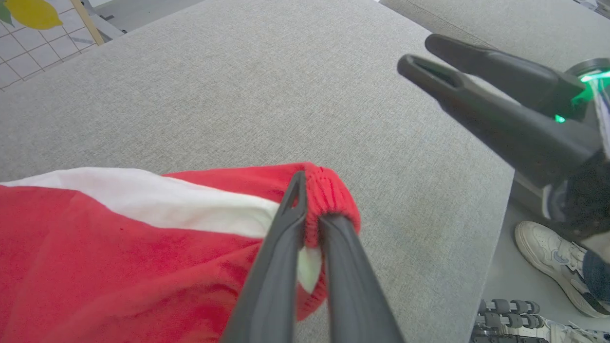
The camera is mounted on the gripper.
> Now find how far point (180,283) is from point (296,115). (Unit: centimetres)
17.1 centimetres
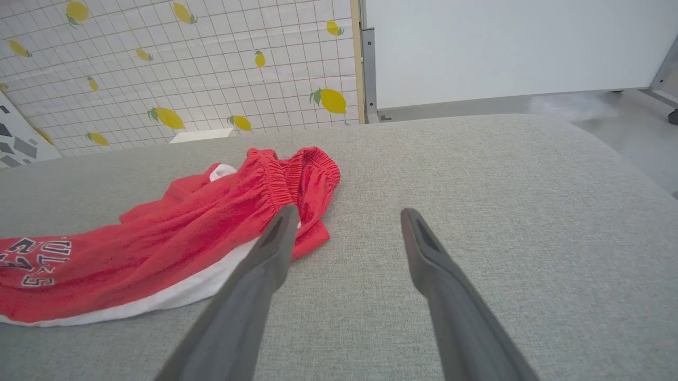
> Now find how far the waistband near (275,179) is from point (481,72). (Unit: centimetres)
102.6 centimetres
